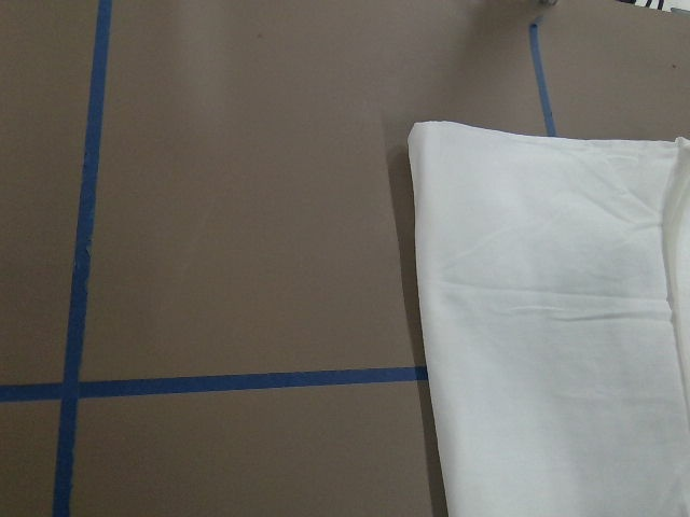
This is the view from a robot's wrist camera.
Input: Is distance camera to the surface at (198,444) smaller than 70 cm?
Output: yep
Input: Give me the range from the camera to the surface at (562,340). (Unit: cm) Leave out the unit.
Output: 41.0
Input: Give the depth of the surface at (304,187) relative to the camera. (Unit: cm) Leave out the unit.
Output: 39.1
Input: Work out how far the surface at (124,237) is from the camera's viewpoint. (Unit: cm) Leave out the unit.
Output: 34.3
Input: Measure the surface at (304,187) to the surface at (248,122), straight line. (Unit: cm) Leave out the unit.
Output: 6.8
